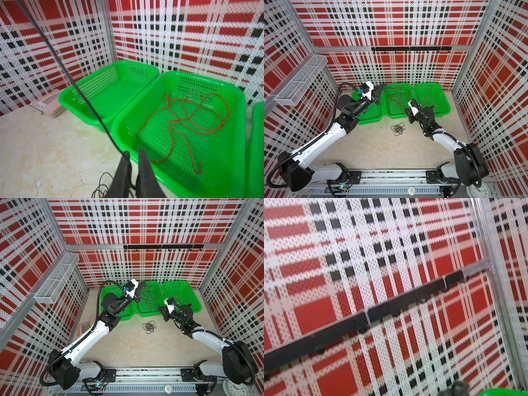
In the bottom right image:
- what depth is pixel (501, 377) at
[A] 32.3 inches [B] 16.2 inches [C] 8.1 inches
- A
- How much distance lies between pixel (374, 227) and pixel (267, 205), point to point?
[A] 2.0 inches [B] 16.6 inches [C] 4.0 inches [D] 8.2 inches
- D
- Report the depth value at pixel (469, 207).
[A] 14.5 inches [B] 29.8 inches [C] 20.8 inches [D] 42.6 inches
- B
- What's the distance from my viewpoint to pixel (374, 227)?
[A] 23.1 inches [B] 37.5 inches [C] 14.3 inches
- A
